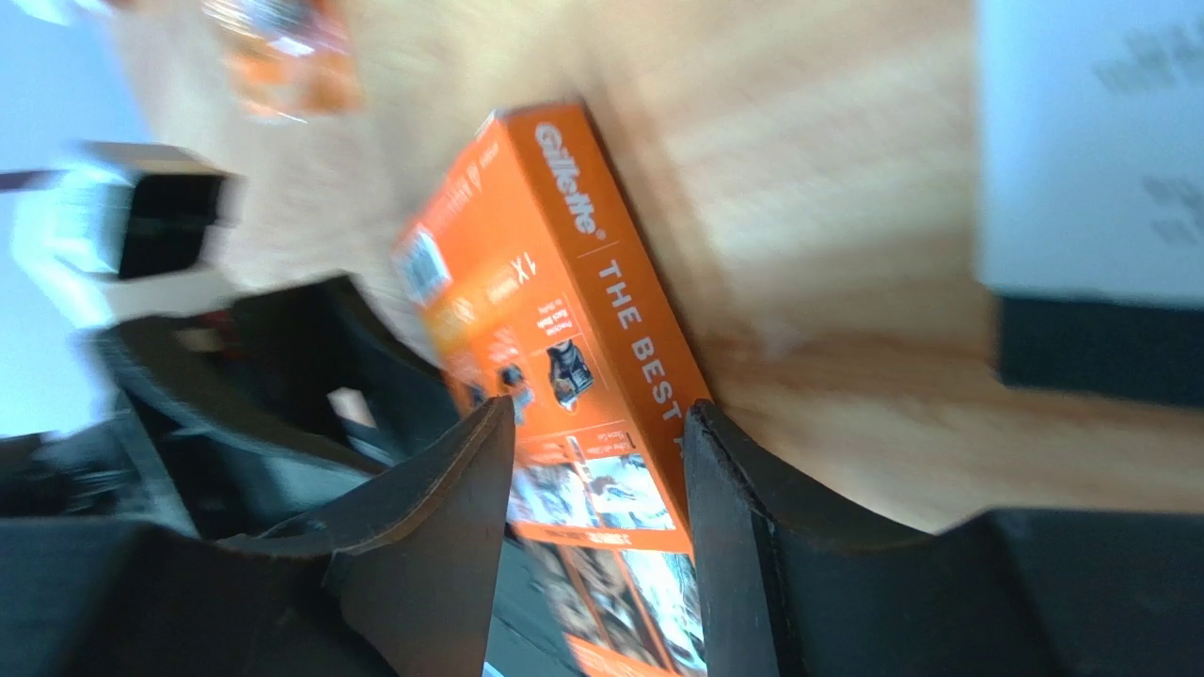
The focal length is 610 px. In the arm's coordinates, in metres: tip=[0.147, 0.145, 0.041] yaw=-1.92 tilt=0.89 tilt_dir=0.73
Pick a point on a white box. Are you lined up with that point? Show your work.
White box: pixel (1088, 141)
Spot straight below the gripper: (602, 400)
Error right in the picture ≈ 0.079 m
Error up in the picture ≈ 0.075 m
Picture right, in the arm's axes = (cos(yaw), sin(yaw)) = (cos(-1.92), sin(-1.92)) = (-0.342, -0.940)
Picture up, in the arm's axes = (-sin(yaw), cos(yaw)) = (0.940, -0.342)
Move = error right × picture right + error up × picture up = 0.079 × (-0.342, -0.940) + 0.075 × (0.940, -0.342) = (0.043, -0.100) m
New position = tip + move = (0.147, 0.145) + (0.043, -0.100) = (0.190, 0.045) m
Distance to move = √(0.043² + (-0.100)²) = 0.109 m
Lined up (within 0.02 m)? 0.109 ≥ 0.02, so no
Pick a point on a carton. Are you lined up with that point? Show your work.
Carton: pixel (565, 268)
Spot straight below the gripper: (602, 400)
Error right in the picture ≈ -0.013 m
Error up in the picture ≈ 0.032 m
Picture right, in the arm's axes = (cos(yaw), sin(yaw)) = (cos(-1.92), sin(-1.92)) = (-0.342, -0.940)
Picture up, in the arm's axes = (-sin(yaw), cos(yaw)) = (0.940, -0.342)
Move = error right × picture right + error up × picture up = -0.013 × (-0.342, -0.940) + 0.032 × (0.940, -0.342) = (0.035, 0.001) m
New position = tip + move = (0.147, 0.145) + (0.035, 0.001) = (0.182, 0.146) m
Distance to move = √(0.035² + 0.001²) = 0.035 m
Lined up (within 0.02 m)? 0.035 ≥ 0.02, so no
